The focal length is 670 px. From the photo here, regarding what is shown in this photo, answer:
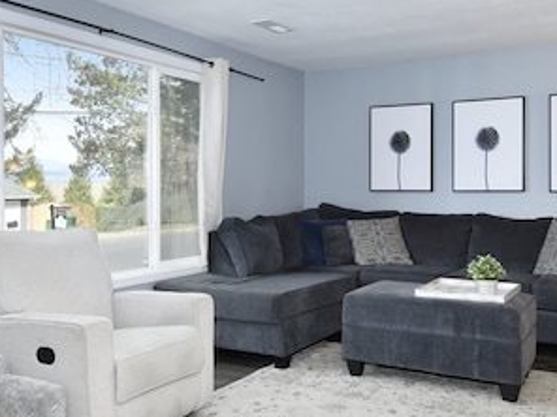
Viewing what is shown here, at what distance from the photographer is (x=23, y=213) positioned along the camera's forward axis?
4118 millimetres

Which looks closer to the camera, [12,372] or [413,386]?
[12,372]

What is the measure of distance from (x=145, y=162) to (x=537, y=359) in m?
3.19

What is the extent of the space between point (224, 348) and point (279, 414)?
1207 millimetres

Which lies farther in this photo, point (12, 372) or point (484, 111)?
point (484, 111)

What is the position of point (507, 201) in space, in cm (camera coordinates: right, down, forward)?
(207, -6, 599)

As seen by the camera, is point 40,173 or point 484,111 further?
point 484,111

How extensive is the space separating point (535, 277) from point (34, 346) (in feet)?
11.9

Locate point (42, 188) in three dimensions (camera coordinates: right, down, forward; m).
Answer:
(-1.49, -0.13, 4.25)

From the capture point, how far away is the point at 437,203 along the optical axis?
20.8 ft

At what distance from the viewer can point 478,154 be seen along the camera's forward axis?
608 cm

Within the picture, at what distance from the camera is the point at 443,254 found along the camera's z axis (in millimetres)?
5787

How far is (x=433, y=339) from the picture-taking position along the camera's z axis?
154 inches

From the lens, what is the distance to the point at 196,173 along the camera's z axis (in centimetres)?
563

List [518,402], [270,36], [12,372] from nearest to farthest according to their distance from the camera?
[12,372] < [518,402] < [270,36]

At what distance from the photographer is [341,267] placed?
5688 mm

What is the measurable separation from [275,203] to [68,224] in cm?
252

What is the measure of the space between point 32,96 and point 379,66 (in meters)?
3.60

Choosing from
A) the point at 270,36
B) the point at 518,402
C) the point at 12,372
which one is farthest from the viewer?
the point at 270,36

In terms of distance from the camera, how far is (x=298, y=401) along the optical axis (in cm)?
376

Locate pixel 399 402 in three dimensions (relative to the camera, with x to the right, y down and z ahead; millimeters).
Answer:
(670, 1069, 3702)

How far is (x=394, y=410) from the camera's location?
11.7 feet

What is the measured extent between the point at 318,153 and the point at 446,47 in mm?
1783
